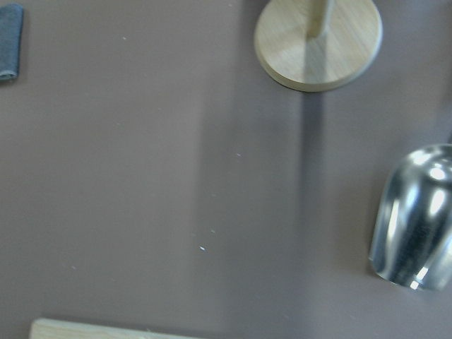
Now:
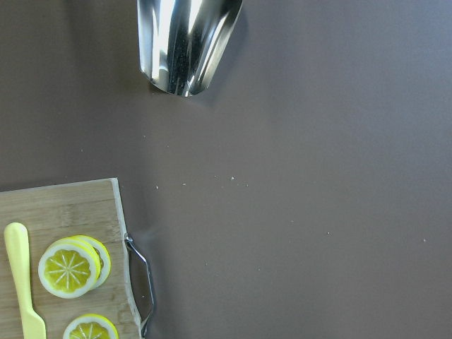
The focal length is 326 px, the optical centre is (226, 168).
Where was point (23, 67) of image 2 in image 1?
[250, 228]
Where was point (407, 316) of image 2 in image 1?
out of view
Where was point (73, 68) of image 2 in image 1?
[294, 237]
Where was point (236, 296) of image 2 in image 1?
out of view
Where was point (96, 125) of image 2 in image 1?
[306, 295]
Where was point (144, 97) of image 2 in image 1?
[358, 277]
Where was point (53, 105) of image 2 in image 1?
[269, 267]
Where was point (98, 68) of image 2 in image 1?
[317, 241]
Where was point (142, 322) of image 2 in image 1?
out of view
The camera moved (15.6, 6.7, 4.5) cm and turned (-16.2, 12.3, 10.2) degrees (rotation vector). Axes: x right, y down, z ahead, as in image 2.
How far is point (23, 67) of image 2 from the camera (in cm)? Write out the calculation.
Match in image 1: (250, 228)
Lens distortion: small
Corrected for the turn = (250, 228) rotated by (16.2, -12.3, -10.2) degrees = (182, 136)
Disparity in x = 182 - 23 = 159 px
Pixels from centre = 182 - 226 = -44 px
Depth = (focal length · move right - pixels from centre · move ahead) / disparity = (326 · 15.6 - (-44) · 4.5) / 159 = (5085.6 - (-198)) / 159 = 5283.6 / 159 = 33.2 cm
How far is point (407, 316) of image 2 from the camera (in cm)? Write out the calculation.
Match in image 1: out of view, so can't triangulate
Depth by eye ≈ 37.7 cm
